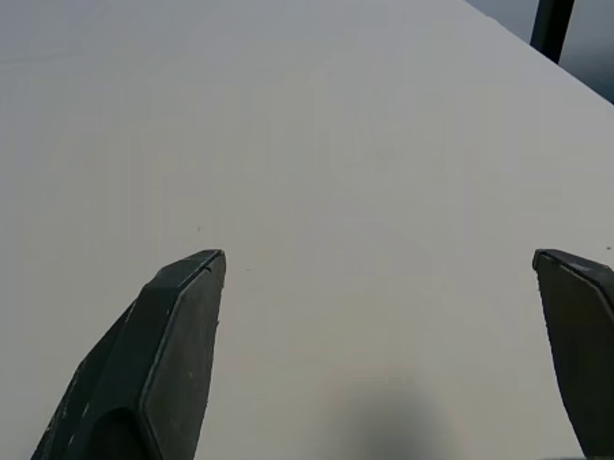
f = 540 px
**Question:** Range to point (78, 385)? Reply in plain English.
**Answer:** 7.8 cm from the camera.

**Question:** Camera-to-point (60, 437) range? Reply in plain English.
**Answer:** The camera is 7.0 cm from point (60, 437).

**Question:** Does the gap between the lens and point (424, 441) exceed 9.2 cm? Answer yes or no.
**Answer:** Yes.

